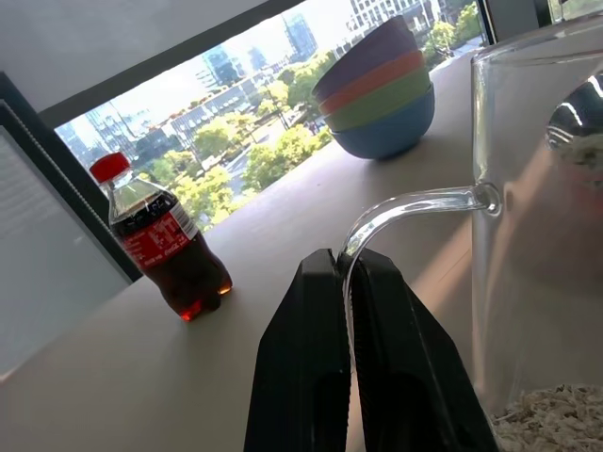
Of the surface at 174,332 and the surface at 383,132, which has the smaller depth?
The surface at 174,332.
